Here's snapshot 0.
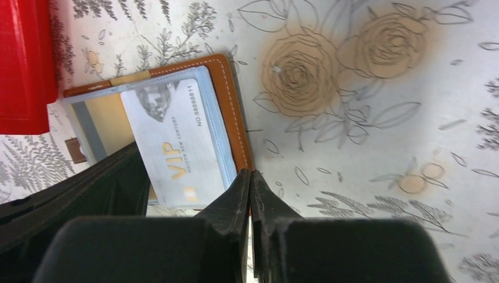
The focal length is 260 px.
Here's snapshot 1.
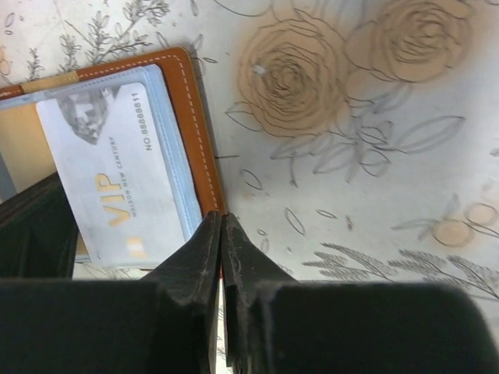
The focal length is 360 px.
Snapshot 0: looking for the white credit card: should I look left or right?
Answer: left
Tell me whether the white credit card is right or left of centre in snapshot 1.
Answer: left
